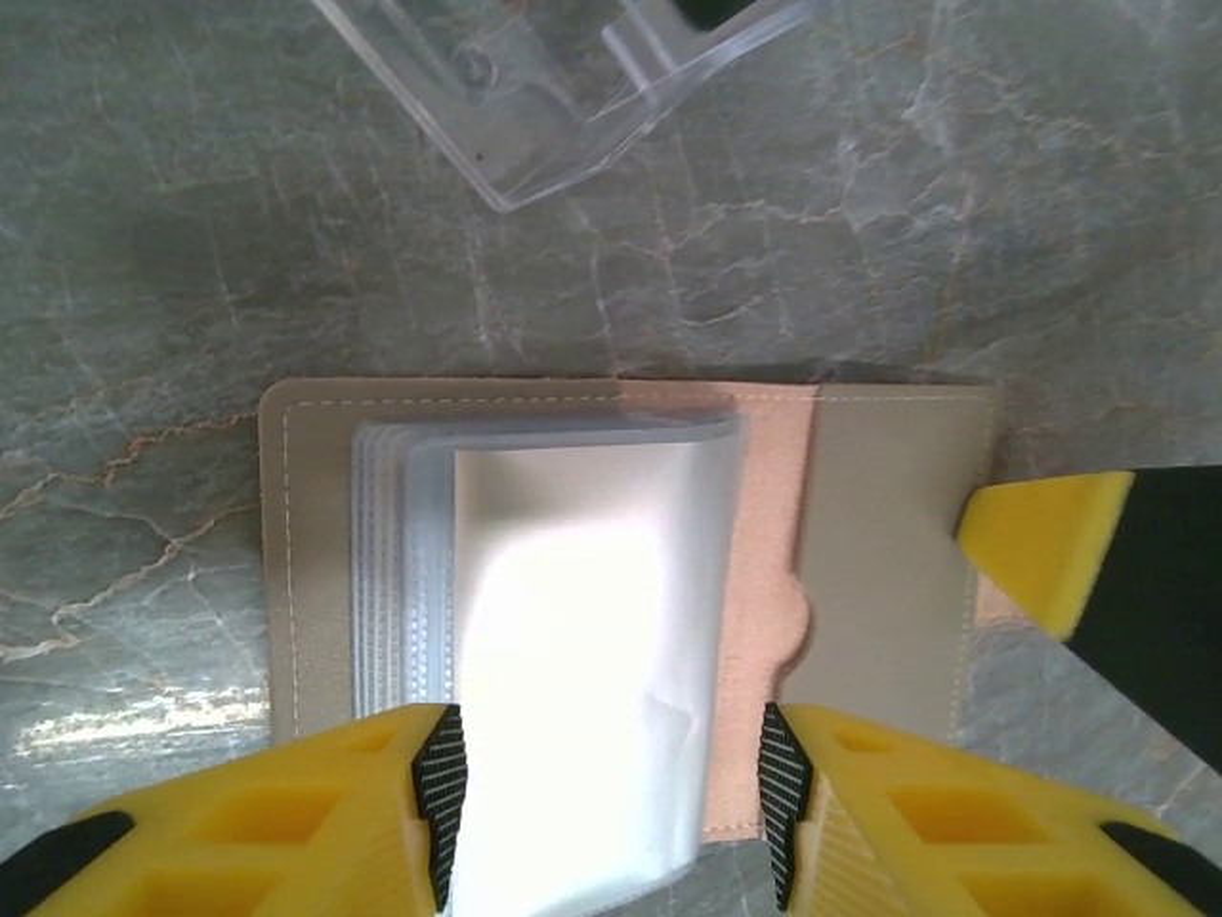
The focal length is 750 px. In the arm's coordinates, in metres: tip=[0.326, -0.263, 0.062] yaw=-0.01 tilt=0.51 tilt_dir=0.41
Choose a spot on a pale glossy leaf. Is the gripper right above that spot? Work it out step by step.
Pale glossy leaf: at (571, 669)
Going straight down, the gripper lands at: (512, 619)
Gap right in the image ≈ 0.010 m
Gap up in the image ≈ -0.012 m
Image right, in the arm's axes = (cos(yaw), sin(yaw)) = (cos(-0.01), sin(-0.01)) = (1.000, -0.010)
Image up, in the arm's axes = (-sin(yaw), cos(yaw)) = (0.010, 1.000)
Move = gap right × image right + gap up × image up = 0.010 × (1.000, -0.010) + (-0.012) × (0.010, 1.000) = (0.010, -0.012) m
Target = tip + move = (0.326, -0.263) + (0.010, -0.012) = (0.336, -0.275) m
Distance to move = √(0.010² + (-0.012)²) = 0.016 m
Lined up (within 0.02 m)? 0.016 < 0.02, so yes
